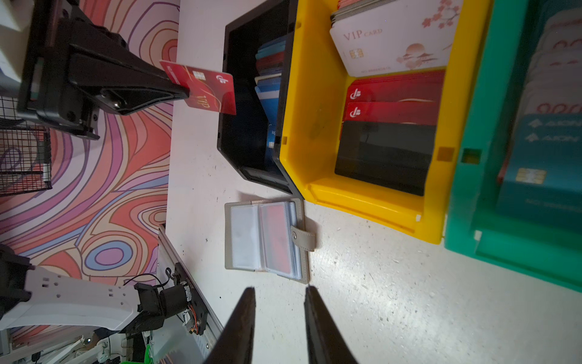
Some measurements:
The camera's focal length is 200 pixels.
Prompt: remaining end effector advance to the black bin at pixel 239,151?
1: 21.3 centimetres
2: 9.9 centimetres
3: 45.6 centimetres
Response: 1

Prompt: how far do I still have to push forward to be even with the red card at pixel 211,94
1: 24.6 centimetres
2: 15.6 centimetres
3: 9.9 centimetres
4: 6.2 centimetres
Response: 2

Prompt: From the wrist camera, does the black bin at pixel 239,151 show up left or right of the gripper?
1: left
2: right
Response: 1

Prompt: In the picture from the camera on the wrist, what's the up/down difference between the red card at pixel 211,94 and the gripper's direction line?
1: down 6.9 centimetres
2: up 6.9 centimetres
Response: 2

Prompt: For alignment with the red card at pixel 211,94, is a rightward move of the end effector required?
1: No
2: Yes
Response: 1

